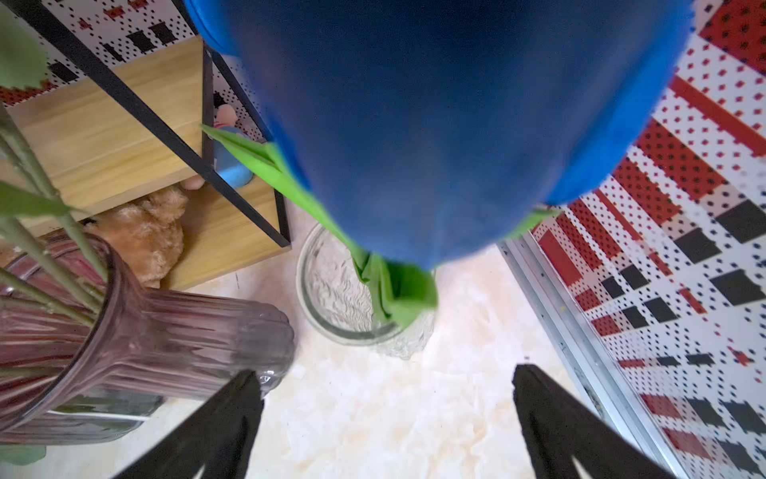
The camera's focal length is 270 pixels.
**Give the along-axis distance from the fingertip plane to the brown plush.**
around 22.1 centimeters

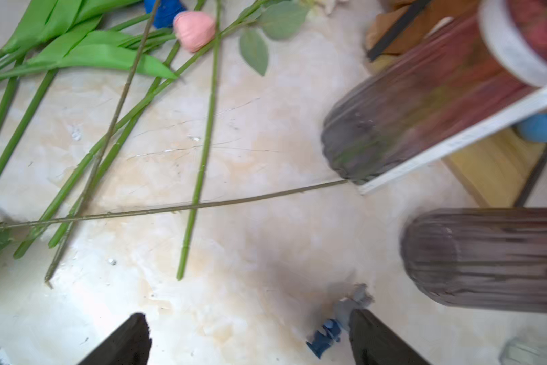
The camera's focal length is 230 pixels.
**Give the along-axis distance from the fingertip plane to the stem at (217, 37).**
around 25.8 centimeters

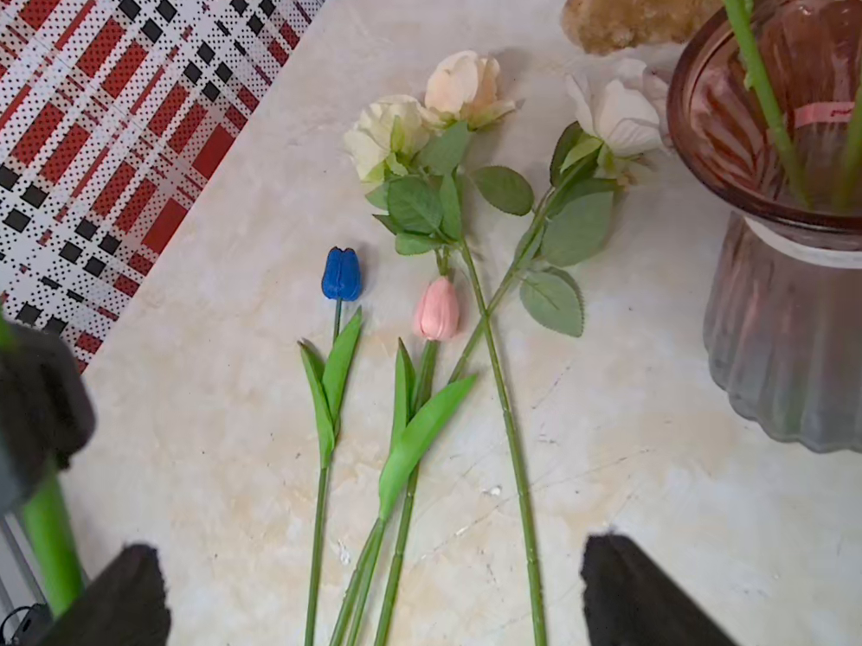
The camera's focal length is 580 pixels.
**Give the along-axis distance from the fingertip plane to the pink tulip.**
around 30.8 centimeters

